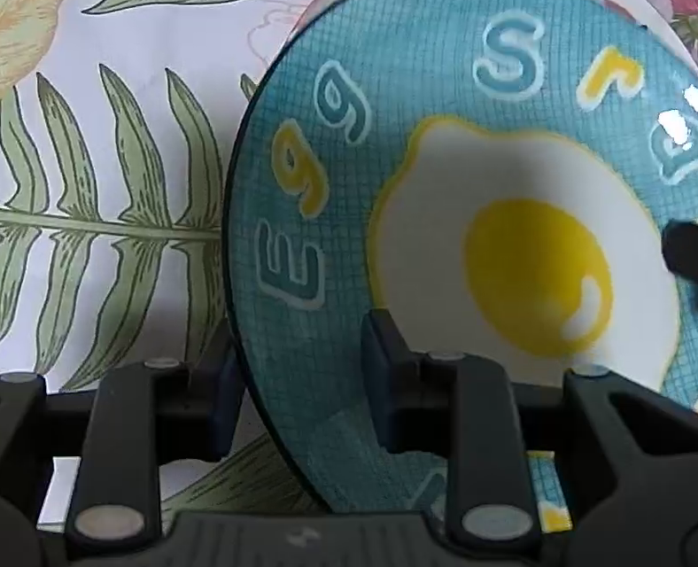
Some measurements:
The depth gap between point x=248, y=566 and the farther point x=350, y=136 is thirteen centimetres.
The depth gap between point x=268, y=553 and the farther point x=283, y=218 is eleven centimetres.
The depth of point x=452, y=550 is six centimetres.
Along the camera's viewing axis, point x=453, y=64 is twenty centimetres out.
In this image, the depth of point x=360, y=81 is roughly eighteen centimetres.
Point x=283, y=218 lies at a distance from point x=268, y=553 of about twelve centimetres.
